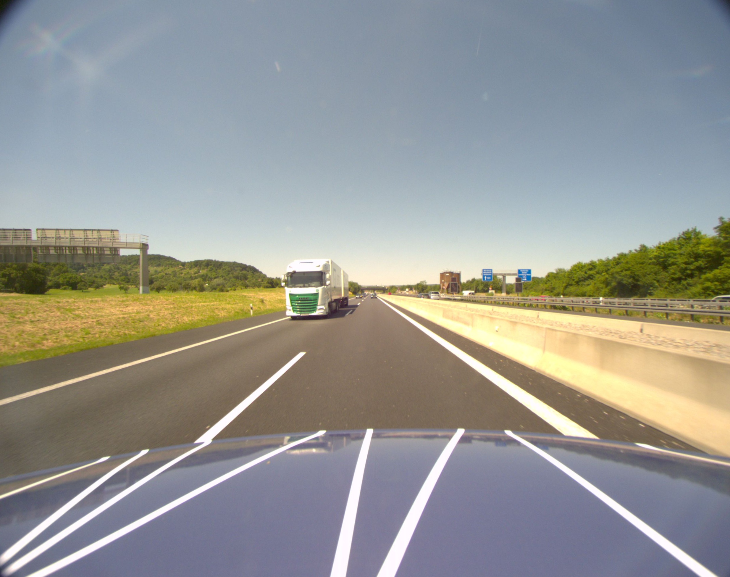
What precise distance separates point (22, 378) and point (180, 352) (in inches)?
117

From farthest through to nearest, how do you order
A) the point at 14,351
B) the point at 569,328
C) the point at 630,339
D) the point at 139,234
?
1. the point at 139,234
2. the point at 14,351
3. the point at 569,328
4. the point at 630,339

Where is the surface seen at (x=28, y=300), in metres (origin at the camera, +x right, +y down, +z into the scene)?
(-20.11, 0.73, 16.50)

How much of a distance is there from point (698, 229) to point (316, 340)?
69092 mm

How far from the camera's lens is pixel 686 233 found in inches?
1821

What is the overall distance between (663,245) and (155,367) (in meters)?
72.9

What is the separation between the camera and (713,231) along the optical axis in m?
37.3

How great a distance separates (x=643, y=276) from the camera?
158ft

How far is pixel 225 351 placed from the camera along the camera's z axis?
8.26m

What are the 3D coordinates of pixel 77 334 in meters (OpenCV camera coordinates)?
(-12.96, 2.08, 12.33)

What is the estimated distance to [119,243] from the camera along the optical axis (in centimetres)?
3233

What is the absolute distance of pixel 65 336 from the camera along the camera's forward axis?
11846mm

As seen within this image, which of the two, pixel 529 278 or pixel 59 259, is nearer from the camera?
pixel 59 259

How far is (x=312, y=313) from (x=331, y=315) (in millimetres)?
2286

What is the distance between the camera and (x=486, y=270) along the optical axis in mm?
76700

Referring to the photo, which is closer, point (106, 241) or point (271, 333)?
point (271, 333)

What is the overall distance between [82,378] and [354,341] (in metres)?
6.72

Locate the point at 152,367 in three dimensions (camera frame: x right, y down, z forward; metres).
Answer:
(-5.21, 1.95, 6.66)

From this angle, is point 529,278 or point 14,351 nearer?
point 14,351

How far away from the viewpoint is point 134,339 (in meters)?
11.4

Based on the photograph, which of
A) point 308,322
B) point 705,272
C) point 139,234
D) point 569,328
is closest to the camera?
point 569,328

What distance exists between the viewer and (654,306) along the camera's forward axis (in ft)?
65.7

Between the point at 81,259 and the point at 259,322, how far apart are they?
3301cm
